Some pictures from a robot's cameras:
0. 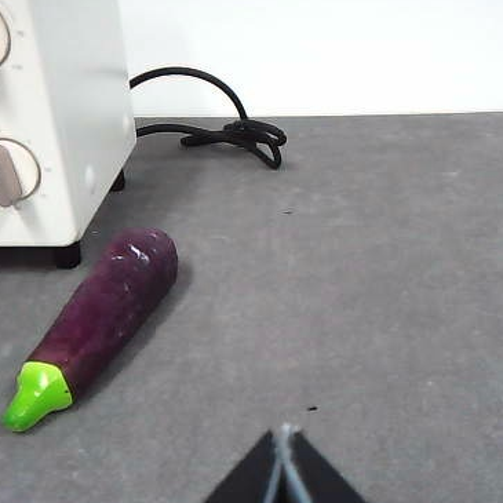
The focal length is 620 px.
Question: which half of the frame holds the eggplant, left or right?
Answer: left

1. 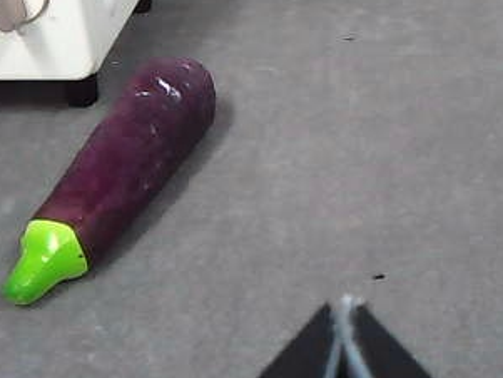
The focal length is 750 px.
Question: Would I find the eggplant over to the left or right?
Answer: left

